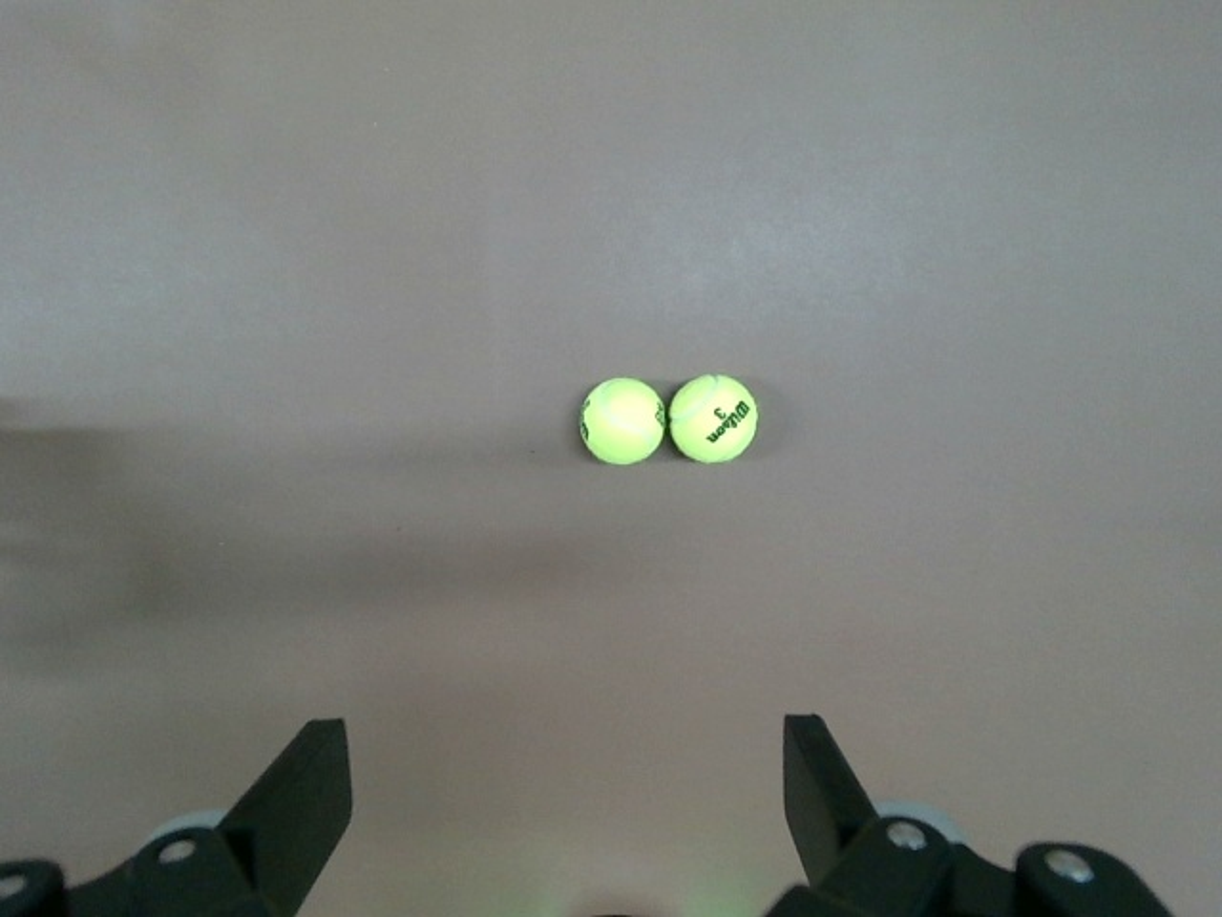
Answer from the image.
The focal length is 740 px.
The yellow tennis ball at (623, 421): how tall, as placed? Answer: about 6.2 centimetres
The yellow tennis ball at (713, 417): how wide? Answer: about 6.5 centimetres
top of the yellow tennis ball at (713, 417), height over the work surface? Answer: about 6.3 centimetres
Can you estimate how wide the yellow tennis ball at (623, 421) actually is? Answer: about 6.4 centimetres
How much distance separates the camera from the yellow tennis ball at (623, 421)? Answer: about 55.7 centimetres
